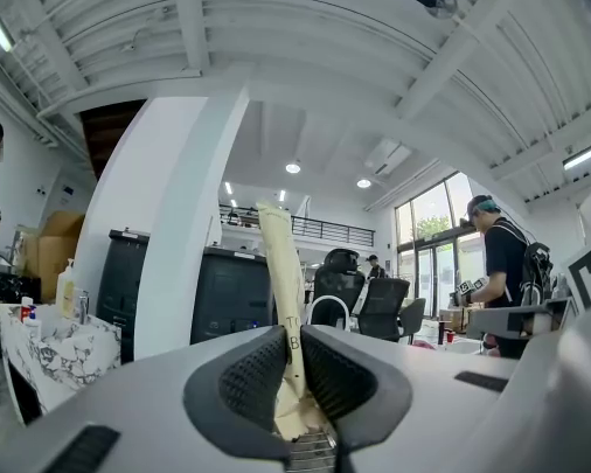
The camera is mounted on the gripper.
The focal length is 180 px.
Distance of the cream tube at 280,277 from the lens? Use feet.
0.3 ft
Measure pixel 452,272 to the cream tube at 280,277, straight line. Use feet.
19.5 ft
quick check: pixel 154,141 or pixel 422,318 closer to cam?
pixel 154,141
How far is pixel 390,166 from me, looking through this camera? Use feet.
16.6 ft
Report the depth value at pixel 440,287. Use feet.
13.8 ft
